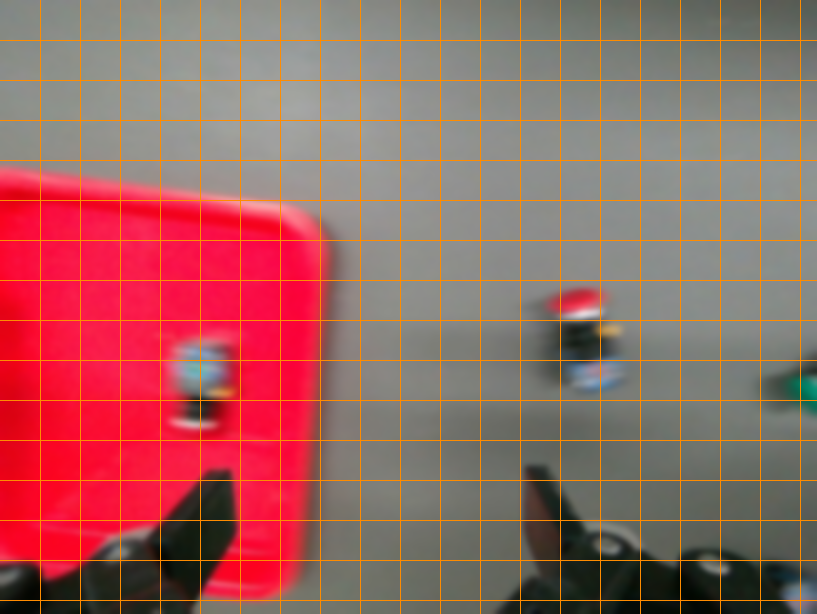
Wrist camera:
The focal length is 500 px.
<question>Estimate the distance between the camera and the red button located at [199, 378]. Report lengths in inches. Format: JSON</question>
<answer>{"value_in": 15.2}</answer>
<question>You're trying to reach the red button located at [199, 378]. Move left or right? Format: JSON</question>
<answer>{"value": "left"}</answer>
